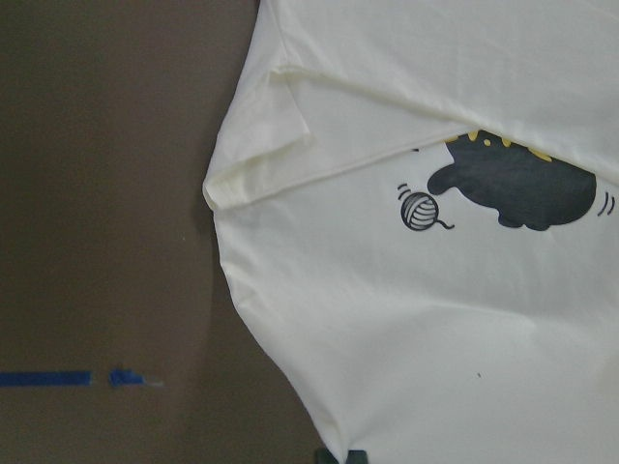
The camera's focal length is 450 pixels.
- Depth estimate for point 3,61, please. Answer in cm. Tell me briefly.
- 31.2 cm from the camera.
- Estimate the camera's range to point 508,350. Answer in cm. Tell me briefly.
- Depth: 35.3 cm.
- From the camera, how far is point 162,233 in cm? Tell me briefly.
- Estimated at 33.3 cm.
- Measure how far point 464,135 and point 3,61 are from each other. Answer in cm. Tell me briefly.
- Approximately 34.3 cm.
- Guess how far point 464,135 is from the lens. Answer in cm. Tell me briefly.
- Somewhere near 35.7 cm.
